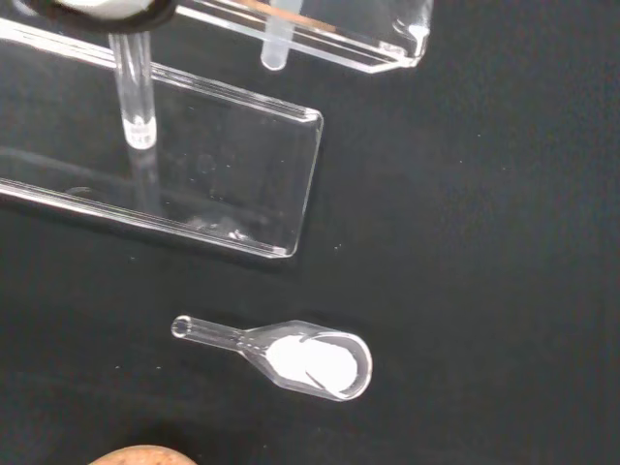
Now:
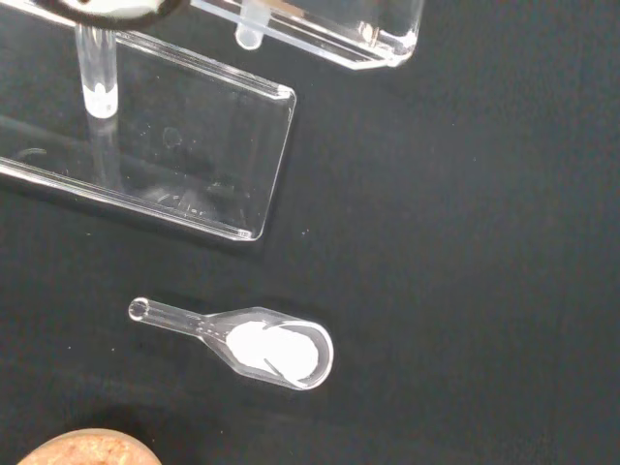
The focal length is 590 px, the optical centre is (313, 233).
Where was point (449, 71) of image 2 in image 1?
[471, 85]
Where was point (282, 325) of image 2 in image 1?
[319, 336]
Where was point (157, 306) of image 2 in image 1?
[199, 323]
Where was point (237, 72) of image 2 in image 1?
[266, 99]
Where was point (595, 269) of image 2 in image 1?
out of view
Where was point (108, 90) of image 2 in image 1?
[146, 122]
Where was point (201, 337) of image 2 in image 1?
[241, 352]
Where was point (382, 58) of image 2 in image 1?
[396, 60]
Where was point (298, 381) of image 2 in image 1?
[340, 392]
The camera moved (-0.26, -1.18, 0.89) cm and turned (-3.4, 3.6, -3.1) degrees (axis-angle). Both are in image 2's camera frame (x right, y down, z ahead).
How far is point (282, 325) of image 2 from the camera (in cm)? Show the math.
Same point in image 1: (319, 336)
Lens distortion: small
Corrected for the turn = (319, 336) rotated by (3.4, -3.6, 3.1) degrees = (277, 300)
Parallax in y = 300 - 325 = -25 px
Pixels from centre = 300 - 233 = 67 px
Depth = (focal length × move down - pixels from centre × move ahead) / parallax = (590 × (-1.18) - 67 × 0.89) / (-25) = (-696.2 - 59.63) / (-25) = -755.83 / (-25) = 30.2 cm
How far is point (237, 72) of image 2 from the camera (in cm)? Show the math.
Same point in image 1: (266, 99)
Lens distortion: small
Corrected for the turn = (266, 99) rotated by (3.4, -3.6, 3.1) degrees = (236, 57)
Parallax in y = 57 - 72 = -15 px
Pixels from centre = 57 - 233 = -176 px
Depth = (focal length × move down - pixels from centre × move ahead) / parallax = (590 × (-1.18) - (-176) × 0.89) / (-15) = (-696.2 - (-156.64)) / (-15) = -539.56 / (-15) = 36.0 cm
